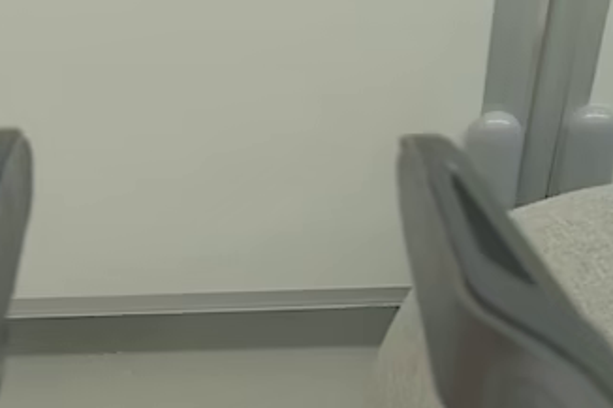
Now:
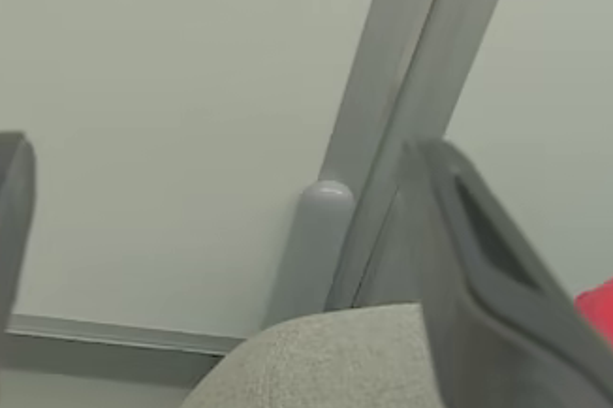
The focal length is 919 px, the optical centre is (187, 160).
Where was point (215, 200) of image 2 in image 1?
[383, 150]
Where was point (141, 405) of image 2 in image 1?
[344, 366]
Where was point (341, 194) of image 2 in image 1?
[507, 123]
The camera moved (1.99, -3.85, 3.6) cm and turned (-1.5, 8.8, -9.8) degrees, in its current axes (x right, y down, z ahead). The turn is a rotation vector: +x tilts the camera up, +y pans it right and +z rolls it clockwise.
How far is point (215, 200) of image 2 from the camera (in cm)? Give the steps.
Match in image 1: (383, 150)
Lens distortion: small
Without the rotation = (383, 150) rotated by (1.5, -8.8, 9.8) degrees = (241, 147)
Disparity in y = 147 - 200 = -53 px
Pixels from centre = 147 - 160 = -13 px
Depth = (focal length × move down - pixels from centre × move ahead) / disparity = (919 × (-3.85) - (-13) × 3.6) / (-53) = (-3538.15 - (-46.8)) / (-53) = -3491.35 / (-53) = 65.9 cm
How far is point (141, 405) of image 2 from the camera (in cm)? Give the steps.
Match in image 1: (344, 366)
Lens distortion: small
Without the rotation = (344, 366) rotated by (1.5, -8.8, 9.8) degrees = (167, 350)
Disparity in y = 350 - 405 = -55 px
Pixels from centre = 350 - 160 = 190 px
Depth = (focal length × move down - pixels from centre × move ahead) / disparity = (919 × (-3.85) - 190 × 3.6) / (-55) = (-3538.15 - 684) / (-55) = -4222.15 / (-55) = 76.8 cm
